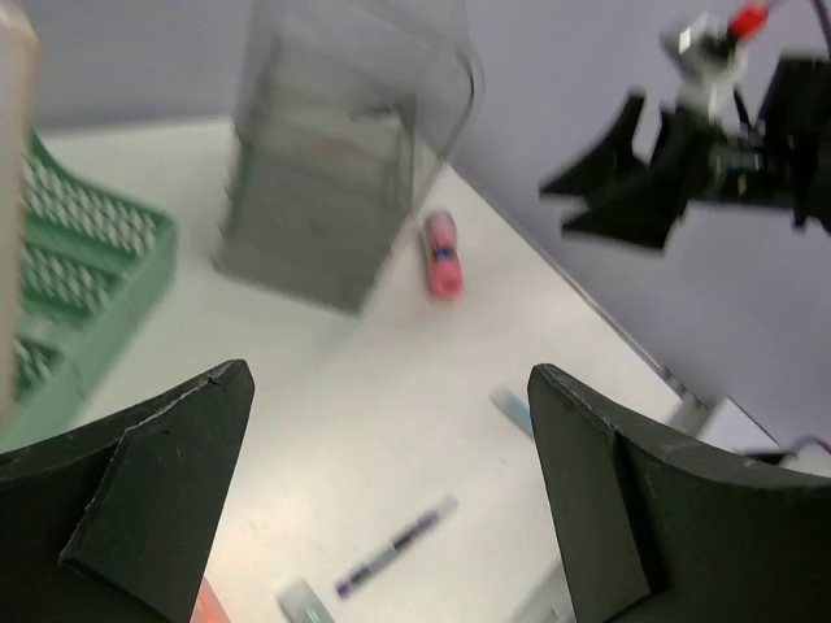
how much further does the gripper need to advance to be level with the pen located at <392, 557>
around 3.7 centimetres
